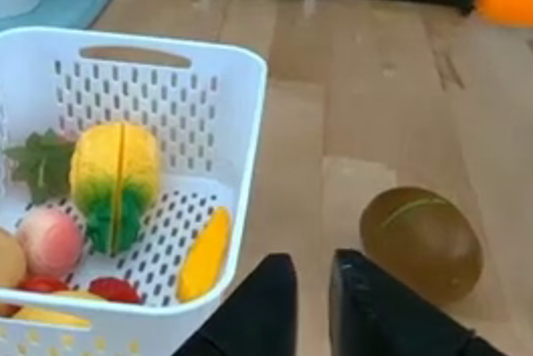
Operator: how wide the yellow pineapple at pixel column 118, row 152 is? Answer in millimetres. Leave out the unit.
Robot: 44
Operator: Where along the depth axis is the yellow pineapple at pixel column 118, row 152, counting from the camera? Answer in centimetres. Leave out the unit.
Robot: 33.6
